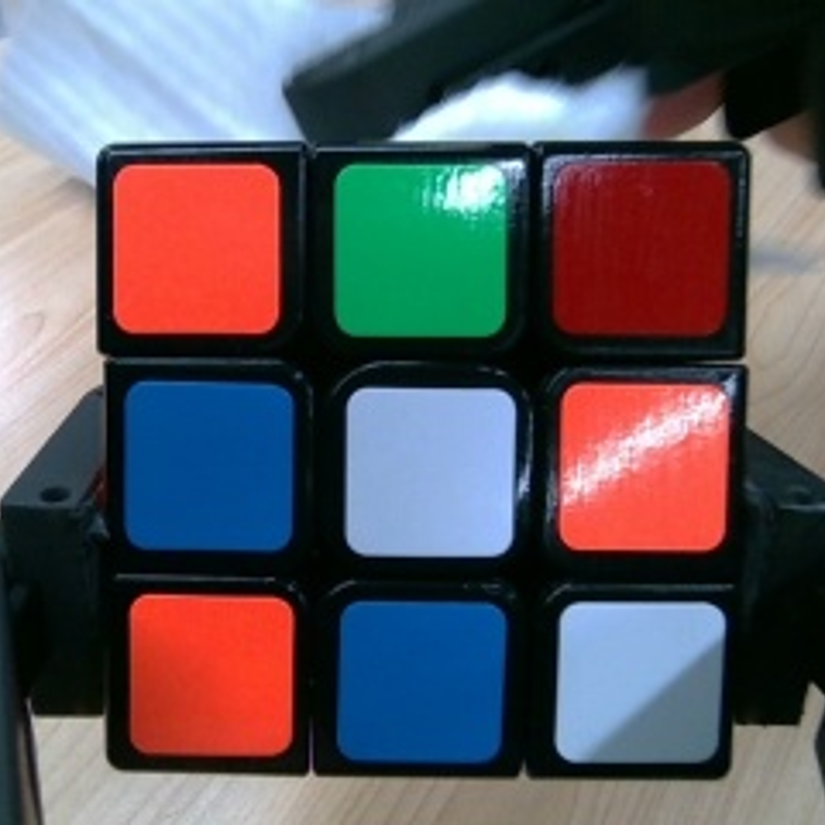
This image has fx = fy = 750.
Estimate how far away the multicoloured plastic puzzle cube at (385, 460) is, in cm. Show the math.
Physical size ≈ 6.1 cm
Edges: (108, 460), (740, 460)
Apparent size = 740 - 108 = 632 px
Depth = focal length × physical size / apparent size = 750 × 6.1 / 632 = 7.2 cm
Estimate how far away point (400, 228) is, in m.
0.069
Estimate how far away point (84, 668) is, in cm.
7.6
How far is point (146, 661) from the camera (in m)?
0.075
